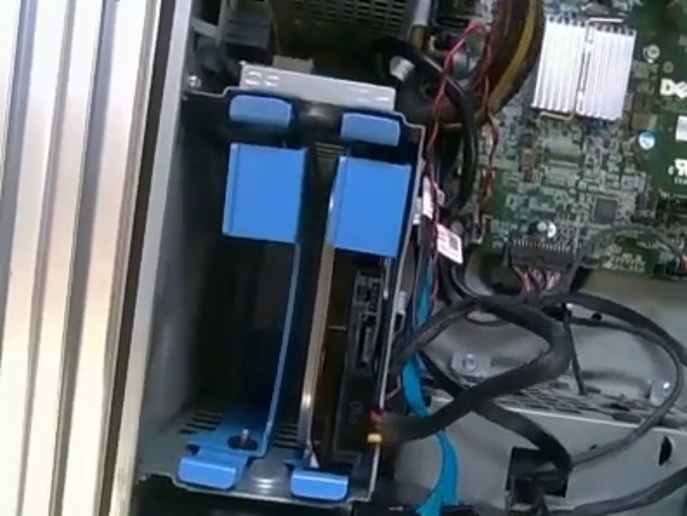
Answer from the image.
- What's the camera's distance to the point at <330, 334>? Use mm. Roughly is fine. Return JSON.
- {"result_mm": 204}
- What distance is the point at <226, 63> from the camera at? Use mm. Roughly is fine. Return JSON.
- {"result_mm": 220}
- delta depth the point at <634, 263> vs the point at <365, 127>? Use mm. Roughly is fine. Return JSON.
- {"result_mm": 140}
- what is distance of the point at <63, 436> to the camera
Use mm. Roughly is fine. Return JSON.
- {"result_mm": 346}
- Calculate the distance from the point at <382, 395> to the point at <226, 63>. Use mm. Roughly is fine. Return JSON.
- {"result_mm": 113}
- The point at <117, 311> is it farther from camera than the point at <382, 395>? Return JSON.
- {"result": true}
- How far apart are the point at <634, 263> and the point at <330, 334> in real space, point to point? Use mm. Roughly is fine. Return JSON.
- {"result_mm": 200}
